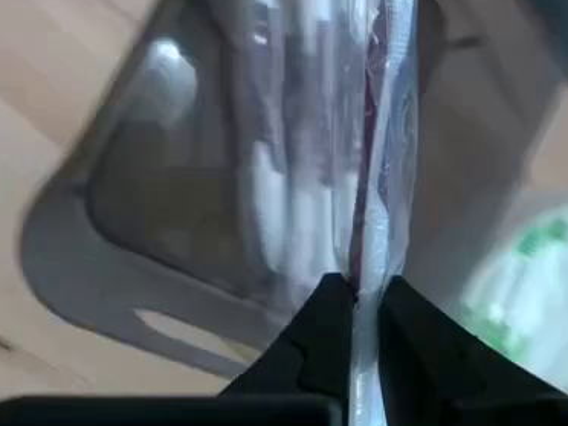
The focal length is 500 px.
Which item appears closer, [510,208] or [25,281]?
[25,281]

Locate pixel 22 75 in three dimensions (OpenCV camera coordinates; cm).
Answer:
(-9.8, -5.2, 19.2)

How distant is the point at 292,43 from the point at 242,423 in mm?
166

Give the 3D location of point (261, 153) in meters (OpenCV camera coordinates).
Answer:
(-0.009, -0.024, 0.203)

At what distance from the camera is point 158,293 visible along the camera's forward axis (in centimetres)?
21.9

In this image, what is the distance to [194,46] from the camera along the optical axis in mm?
210

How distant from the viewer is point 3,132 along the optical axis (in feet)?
0.63

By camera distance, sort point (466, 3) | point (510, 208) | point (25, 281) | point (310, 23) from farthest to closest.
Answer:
point (510, 208), point (466, 3), point (25, 281), point (310, 23)

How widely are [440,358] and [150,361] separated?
18.0 cm

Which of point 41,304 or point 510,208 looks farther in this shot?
point 510,208

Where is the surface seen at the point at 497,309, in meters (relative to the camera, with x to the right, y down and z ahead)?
(0.110, 0.049, 0.248)

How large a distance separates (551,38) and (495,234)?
0.378ft

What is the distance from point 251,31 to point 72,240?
0.11 m

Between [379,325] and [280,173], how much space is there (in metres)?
0.12

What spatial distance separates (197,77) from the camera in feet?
0.70

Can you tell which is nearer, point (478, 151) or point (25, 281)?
point (25, 281)

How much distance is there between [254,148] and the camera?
8.11 inches

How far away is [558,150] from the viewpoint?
285mm

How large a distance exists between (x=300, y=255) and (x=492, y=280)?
107 mm

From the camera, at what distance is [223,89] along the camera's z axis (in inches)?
8.51

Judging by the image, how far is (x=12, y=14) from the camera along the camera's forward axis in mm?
188

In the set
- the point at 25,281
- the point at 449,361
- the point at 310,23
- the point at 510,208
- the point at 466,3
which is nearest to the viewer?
the point at 449,361

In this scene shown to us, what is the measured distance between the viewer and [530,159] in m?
0.28
